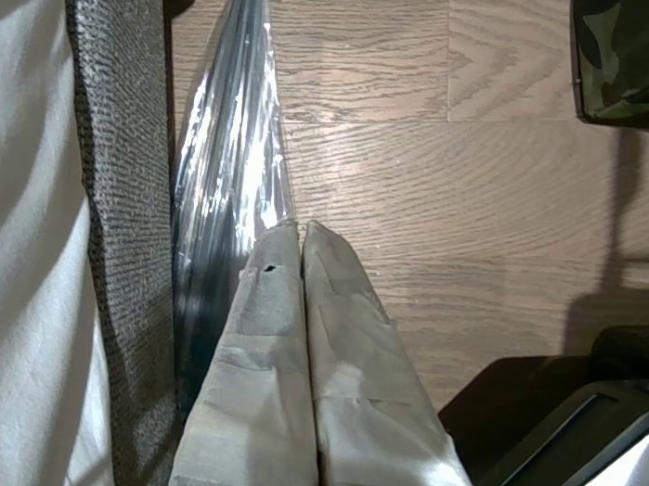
Quick one: depth of the grey sofa near (120, 208)?
a) 12in
b) 26in
a
Tell me the distance between the camera and the surface at (567, 274).
a) 25in
b) 89in
c) 47in
a
What is the Euclidean distance between the grey sofa near (120, 208) and the surface at (431, 78)?
a) 15in
b) 23in
c) 10in
a
Tell me how far it is between the surface at (639, 52) and the surface at (567, 13).
a) 8in
b) 35in
c) 4in
d) 17in
c
Which of these two is further from the camera: the surface at (431, 78), the surface at (53, 302)?
a) the surface at (53, 302)
b) the surface at (431, 78)
b
